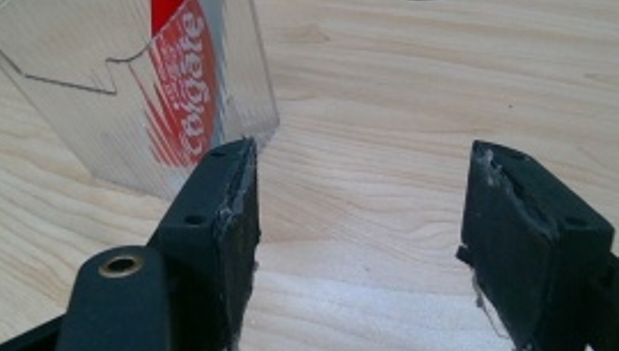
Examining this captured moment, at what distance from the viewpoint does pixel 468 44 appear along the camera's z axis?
1.085 feet

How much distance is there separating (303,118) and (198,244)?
0.805 feet

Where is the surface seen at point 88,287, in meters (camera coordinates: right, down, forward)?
(-0.028, 0.014, 0.064)

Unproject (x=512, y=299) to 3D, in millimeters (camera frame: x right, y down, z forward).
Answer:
(34, 21, 82)

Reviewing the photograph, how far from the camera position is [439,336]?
20.7cm

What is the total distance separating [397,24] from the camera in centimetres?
36.2

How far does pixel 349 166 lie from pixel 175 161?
0.09 meters

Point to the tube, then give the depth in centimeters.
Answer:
(179, 35), 21.0 centimeters

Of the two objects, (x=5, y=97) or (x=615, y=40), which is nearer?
(x=615, y=40)

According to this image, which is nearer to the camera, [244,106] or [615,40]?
[244,106]

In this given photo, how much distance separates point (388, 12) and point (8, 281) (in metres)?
0.30

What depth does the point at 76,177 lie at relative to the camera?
0.32m

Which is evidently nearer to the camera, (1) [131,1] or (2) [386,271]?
(2) [386,271]

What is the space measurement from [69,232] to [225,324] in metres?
0.24

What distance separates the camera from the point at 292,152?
294mm

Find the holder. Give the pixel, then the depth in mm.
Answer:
(65,35), 278 mm

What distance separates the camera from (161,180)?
271 mm

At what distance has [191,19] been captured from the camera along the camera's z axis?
21.3 cm

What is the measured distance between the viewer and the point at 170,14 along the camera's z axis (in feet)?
0.71
